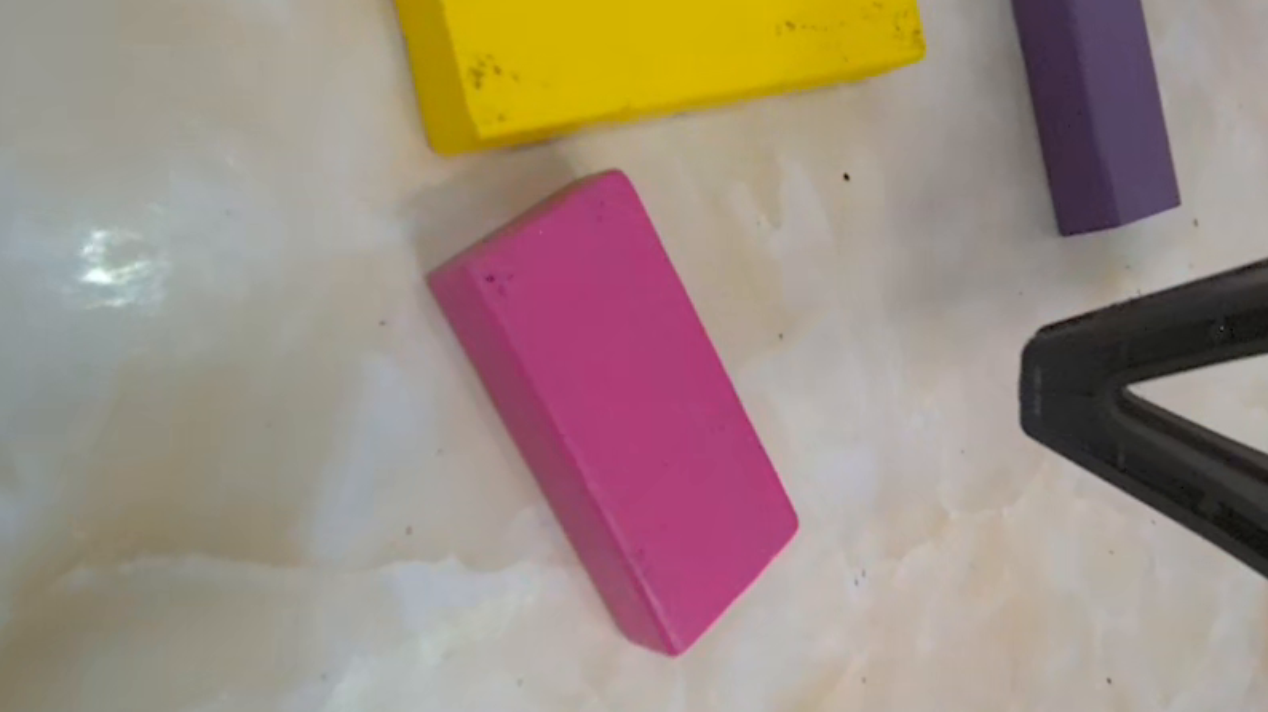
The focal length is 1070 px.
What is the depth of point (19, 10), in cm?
12.3
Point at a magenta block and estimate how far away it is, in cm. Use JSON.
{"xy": [609, 409], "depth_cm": 14.8}
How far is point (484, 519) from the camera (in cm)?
15.1
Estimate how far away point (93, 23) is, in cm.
12.7
